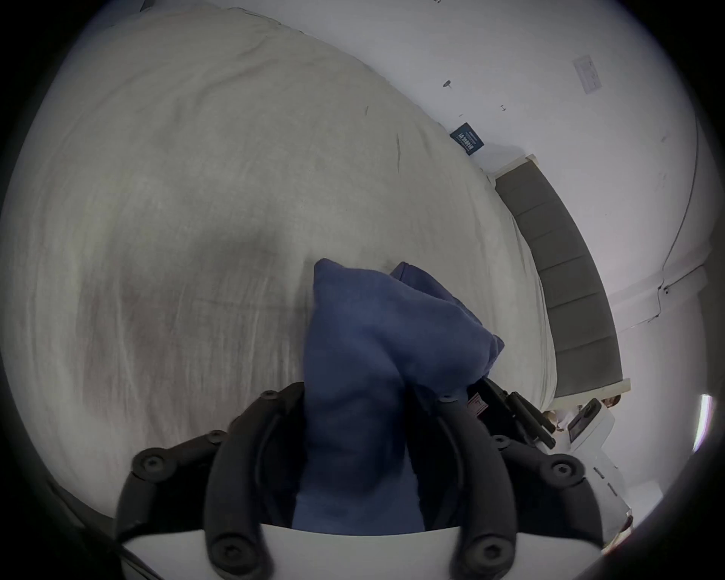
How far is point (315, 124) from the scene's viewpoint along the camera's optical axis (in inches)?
6.83

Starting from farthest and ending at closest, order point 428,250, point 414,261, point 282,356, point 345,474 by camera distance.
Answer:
1. point 428,250
2. point 414,261
3. point 282,356
4. point 345,474

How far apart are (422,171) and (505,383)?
1.240 feet

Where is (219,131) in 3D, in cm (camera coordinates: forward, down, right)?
(10.6, -11.7, -10.5)

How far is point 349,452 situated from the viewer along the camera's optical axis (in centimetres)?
8.4

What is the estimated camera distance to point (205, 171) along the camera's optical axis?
0.320ft

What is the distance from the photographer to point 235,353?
0.291 ft

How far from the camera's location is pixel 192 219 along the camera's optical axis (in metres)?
0.09

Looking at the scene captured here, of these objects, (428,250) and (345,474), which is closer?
(345,474)

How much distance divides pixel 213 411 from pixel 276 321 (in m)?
0.06

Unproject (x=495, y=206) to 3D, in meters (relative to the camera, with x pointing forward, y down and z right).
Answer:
(0.636, -0.302, 0.471)

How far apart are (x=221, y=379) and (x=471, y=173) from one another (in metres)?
0.79

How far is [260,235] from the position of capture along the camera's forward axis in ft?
0.38

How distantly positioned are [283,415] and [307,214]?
0.12m

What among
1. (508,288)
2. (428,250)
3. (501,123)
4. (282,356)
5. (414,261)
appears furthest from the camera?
(501,123)

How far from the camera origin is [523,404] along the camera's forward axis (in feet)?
0.40

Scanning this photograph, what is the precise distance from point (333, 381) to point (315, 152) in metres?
0.18

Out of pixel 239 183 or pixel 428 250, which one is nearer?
pixel 239 183

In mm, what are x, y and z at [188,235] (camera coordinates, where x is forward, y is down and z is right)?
(86, -29, -91)

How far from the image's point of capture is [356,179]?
0.616ft

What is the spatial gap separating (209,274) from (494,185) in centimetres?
130.5

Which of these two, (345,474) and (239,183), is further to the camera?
(239,183)

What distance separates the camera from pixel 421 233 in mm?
237
